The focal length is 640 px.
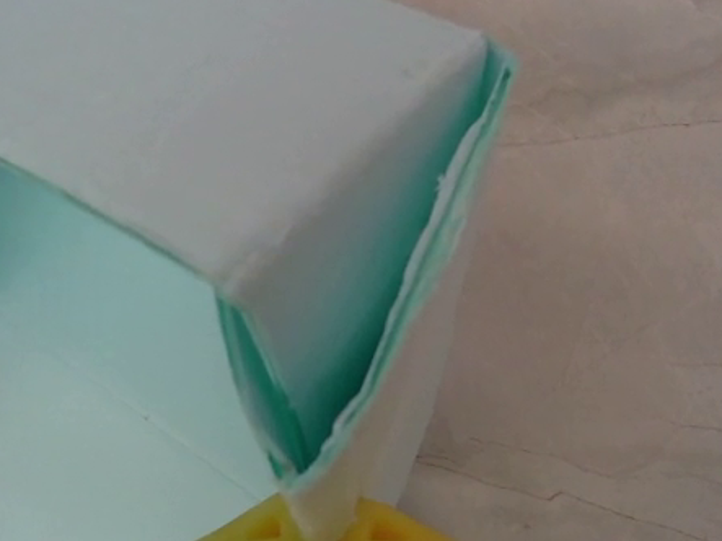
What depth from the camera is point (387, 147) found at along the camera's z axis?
0.066 metres

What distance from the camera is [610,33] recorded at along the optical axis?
0.687 feet

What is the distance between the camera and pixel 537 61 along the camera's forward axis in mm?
210

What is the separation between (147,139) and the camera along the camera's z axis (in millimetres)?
63

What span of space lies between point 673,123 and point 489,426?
0.105 m

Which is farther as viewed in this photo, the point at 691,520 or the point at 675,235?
the point at 675,235

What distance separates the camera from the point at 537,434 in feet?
0.561

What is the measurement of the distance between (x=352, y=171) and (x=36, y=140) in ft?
0.103

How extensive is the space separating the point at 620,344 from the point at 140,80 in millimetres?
148

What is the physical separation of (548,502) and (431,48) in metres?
0.131

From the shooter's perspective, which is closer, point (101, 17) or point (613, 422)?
point (101, 17)

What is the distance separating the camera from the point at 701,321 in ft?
0.572

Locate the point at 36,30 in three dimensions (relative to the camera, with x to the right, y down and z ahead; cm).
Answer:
(-3.7, -2.7, 7.1)

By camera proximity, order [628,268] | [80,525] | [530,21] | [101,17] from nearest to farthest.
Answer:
[101,17], [80,525], [628,268], [530,21]

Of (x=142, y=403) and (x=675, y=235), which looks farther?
(x=675, y=235)

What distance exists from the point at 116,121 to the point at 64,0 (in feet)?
0.075

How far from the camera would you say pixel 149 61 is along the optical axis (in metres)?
0.069

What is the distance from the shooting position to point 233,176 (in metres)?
0.061

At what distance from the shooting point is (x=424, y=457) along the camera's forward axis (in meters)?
0.173

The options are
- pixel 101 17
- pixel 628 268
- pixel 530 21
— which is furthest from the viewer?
pixel 530 21

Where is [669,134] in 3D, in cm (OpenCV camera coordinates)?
(9.0, -4.0, 19.4)

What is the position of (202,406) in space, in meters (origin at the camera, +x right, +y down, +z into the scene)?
(-0.041, 0.035, 0.161)

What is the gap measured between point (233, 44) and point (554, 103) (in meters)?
0.154
